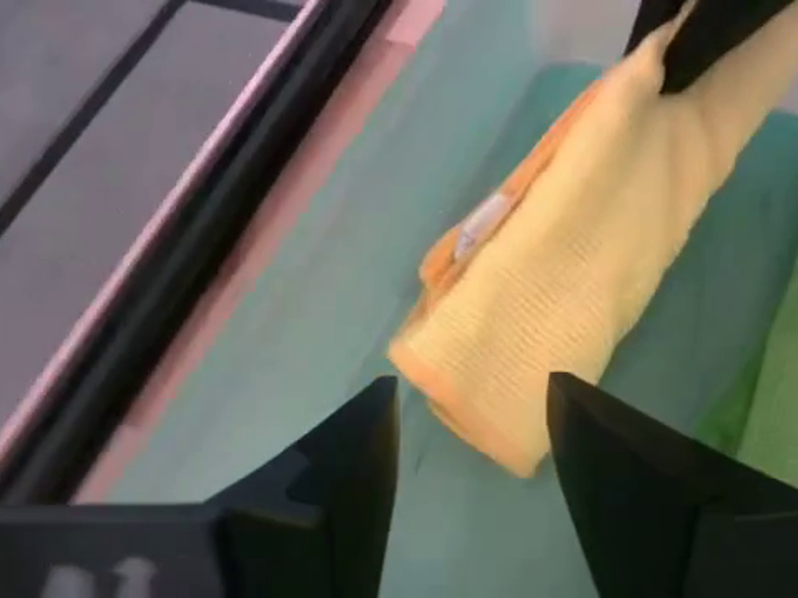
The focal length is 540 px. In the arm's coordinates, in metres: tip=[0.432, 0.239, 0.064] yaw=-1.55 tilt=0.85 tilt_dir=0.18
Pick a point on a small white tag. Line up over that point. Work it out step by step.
Small white tag: pixel (477, 228)
Going straight down, the gripper lands at: (483, 436)
Offset right in the image ≈ 0.003 m
Offset up in the image ≈ 0.051 m
Image right, in the arm's axes = (cos(yaw), sin(yaw)) = (cos(-1.55), sin(-1.55)) = (0.021, -1.000)
Image up, in the arm's axes = (-sin(yaw), cos(yaw)) = (1.000, 0.021)
Move = offset right · image right + offset up · image up = 0.003 · (0.021, -1.000) + 0.051 · (1.000, 0.021) = (0.051, -0.002) m
Target = tip + move = (0.432, 0.239) + (0.051, -0.002) = (0.483, 0.237) m
Length of the move = √(0.051² + (-0.002)²) = 0.051 m
Lined up before moving (within 0.02 m)? 0.051 ≥ 0.02, so no
